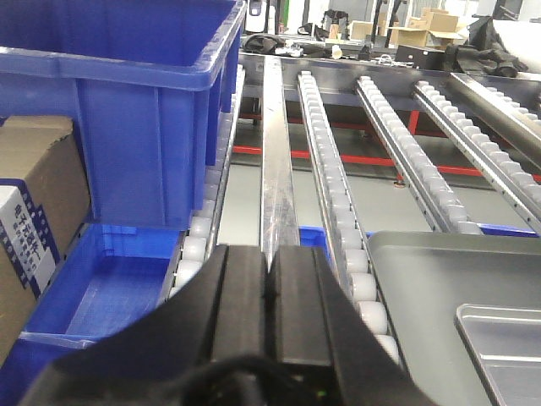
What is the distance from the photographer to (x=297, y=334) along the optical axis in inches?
3.10

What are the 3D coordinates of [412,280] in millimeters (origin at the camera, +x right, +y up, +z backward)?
(154, -96, -422)

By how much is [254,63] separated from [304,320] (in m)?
1.053

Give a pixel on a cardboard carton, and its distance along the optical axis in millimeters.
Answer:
[33,185], 294 millimeters

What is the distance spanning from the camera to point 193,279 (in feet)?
0.318

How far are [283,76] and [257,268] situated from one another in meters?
1.042

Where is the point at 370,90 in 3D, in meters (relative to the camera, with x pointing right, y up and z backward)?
(0.267, 0.227, -1.010)

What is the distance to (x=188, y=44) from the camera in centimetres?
74.1

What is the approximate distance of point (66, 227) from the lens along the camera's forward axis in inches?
13.90

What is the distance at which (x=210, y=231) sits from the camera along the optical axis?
18.11 inches

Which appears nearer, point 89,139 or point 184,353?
point 184,353

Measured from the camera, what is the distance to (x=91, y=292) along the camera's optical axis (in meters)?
1.204

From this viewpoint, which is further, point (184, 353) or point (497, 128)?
point (497, 128)

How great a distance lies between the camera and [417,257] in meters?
0.453

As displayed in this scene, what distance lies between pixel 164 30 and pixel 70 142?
43.8cm

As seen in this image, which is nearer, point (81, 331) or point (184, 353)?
point (184, 353)

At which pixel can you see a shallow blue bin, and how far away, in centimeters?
(110, 288), 116.4 centimeters

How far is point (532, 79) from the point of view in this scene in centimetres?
108.0

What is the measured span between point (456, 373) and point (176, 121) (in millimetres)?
307
